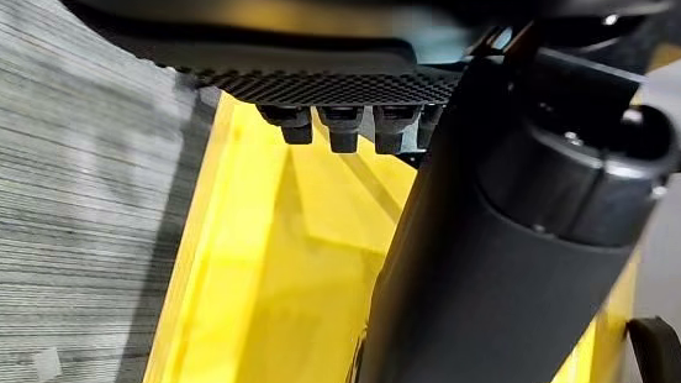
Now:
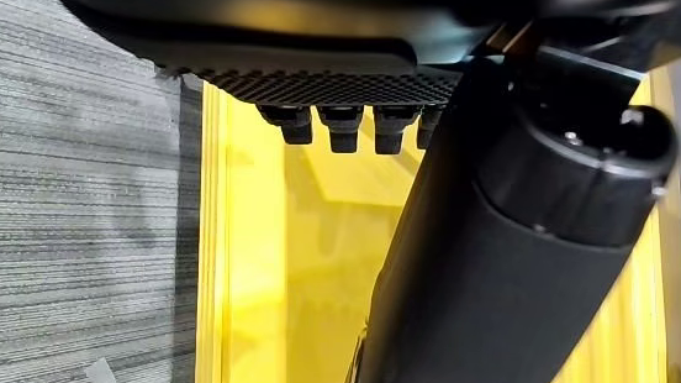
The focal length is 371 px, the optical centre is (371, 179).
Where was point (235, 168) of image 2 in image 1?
[227, 193]
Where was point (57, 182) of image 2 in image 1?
[52, 167]
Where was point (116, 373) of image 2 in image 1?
[63, 365]
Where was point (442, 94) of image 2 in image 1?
on the gripper
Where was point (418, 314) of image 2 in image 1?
on the gripper
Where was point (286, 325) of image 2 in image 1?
[242, 353]
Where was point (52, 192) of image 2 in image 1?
[46, 176]
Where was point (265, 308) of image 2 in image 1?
[225, 333]
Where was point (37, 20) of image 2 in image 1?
hidden
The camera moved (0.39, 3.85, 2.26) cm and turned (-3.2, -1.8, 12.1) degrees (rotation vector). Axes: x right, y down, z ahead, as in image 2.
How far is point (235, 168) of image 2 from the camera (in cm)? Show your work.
In image 1: (227, 193)
Lens distortion: small
Without the rotation = (227, 193) rotated by (3.2, 1.8, -12.1) degrees = (244, 201)
Disparity in y = 201 - 168 = 33 px
Pixels from centre = 201 - 179 = 22 px
Depth = (focal length * move down - pixels from centre * move ahead) / disparity = (371 * 3.85 - 22 * 2.26) / 33 = (1428.35 - 49.72) / 33 = 1378.63 / 33 = 41.8 cm
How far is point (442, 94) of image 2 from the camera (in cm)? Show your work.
In image 1: it moves with the camera, so can't triangulate
Estimated depth: about 8.8 cm
